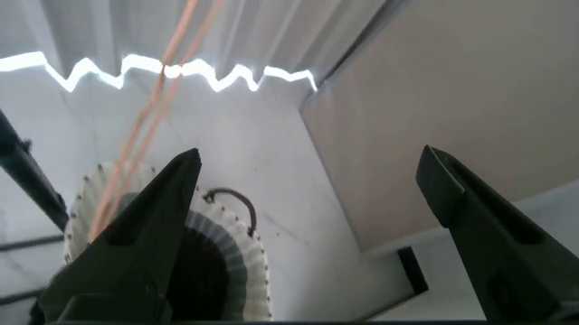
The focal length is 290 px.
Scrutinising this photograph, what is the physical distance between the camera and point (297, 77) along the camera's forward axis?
155.5 cm

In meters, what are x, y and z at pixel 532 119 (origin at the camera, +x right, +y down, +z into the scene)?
(0.655, -0.116, 0.773)

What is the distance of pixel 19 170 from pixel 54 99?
2.875 ft

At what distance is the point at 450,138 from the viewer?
94.9 cm

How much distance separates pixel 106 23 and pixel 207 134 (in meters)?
0.503

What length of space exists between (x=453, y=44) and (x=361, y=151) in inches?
19.85

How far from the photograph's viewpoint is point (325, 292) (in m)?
1.146

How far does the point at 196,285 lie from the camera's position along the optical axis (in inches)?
34.44

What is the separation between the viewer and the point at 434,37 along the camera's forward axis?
975 millimetres

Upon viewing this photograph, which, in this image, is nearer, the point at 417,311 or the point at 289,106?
the point at 417,311

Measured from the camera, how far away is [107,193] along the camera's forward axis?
0.664m

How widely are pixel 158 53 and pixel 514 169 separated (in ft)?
4.233

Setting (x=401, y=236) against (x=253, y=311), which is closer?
(x=253, y=311)

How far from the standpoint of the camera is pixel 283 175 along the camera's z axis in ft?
4.238

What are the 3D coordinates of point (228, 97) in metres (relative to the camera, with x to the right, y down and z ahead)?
(-0.270, -0.302, 1.338)

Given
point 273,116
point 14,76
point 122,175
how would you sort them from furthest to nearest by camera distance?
point 273,116 → point 14,76 → point 122,175

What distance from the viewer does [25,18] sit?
88.9cm

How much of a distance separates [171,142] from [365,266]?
0.966 meters

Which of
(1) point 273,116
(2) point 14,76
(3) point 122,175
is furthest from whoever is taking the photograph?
(1) point 273,116

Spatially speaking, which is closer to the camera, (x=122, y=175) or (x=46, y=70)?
(x=122, y=175)

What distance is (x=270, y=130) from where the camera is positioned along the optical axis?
4.466ft

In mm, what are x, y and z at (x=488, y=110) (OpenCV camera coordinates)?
(592, -155, 856)

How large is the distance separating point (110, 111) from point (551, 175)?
1409 mm
